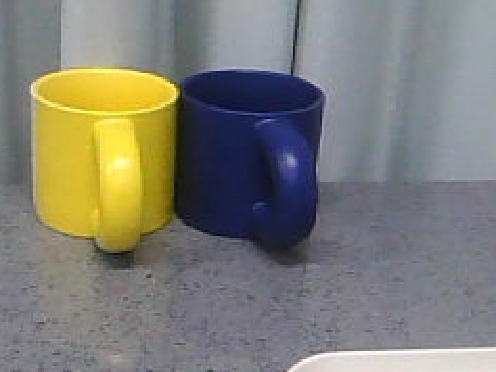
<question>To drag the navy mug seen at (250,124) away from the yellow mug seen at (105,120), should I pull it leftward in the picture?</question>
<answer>no</answer>
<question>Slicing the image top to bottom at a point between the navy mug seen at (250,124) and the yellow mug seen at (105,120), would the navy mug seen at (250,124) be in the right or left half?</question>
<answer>right</answer>
